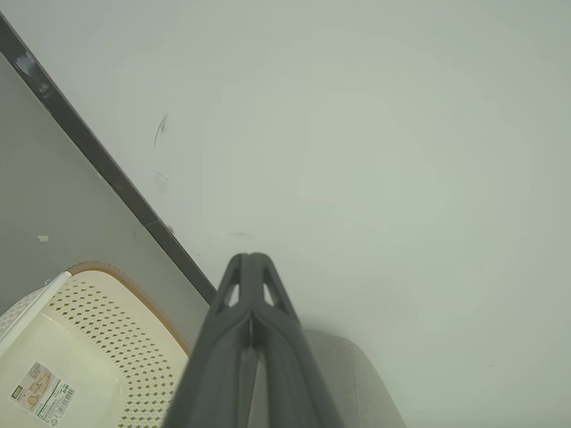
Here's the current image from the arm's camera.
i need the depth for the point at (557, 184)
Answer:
~19.9 inches.
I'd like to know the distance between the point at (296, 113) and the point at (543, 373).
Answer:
~32.3 inches.
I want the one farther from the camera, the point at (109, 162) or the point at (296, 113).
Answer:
The point at (109, 162).
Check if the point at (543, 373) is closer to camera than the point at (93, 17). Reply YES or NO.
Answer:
NO.
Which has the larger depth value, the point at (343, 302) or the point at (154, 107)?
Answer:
The point at (343, 302).
